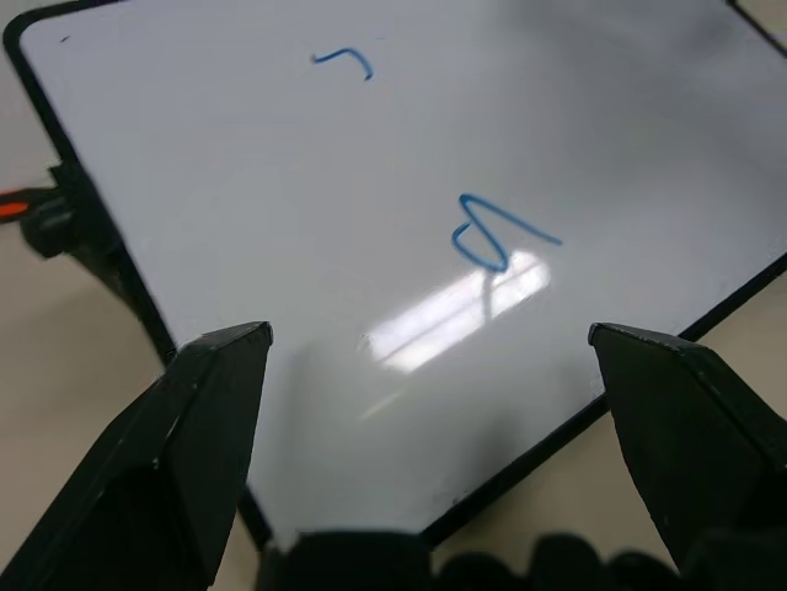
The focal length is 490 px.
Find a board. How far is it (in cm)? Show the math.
Pixel: (299, 240)
Endpoints: (139, 272), (760, 272)
Span in pixels = 760 - 139 = 621 px
Physical span ≈ 20.0 cm
Distance from the camera = focal length × physical span / span in pixels = 490 × 20.0 / 621 = 15.8 cm
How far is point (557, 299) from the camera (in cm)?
15.1
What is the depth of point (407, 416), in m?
0.128
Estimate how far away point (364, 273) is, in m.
0.144
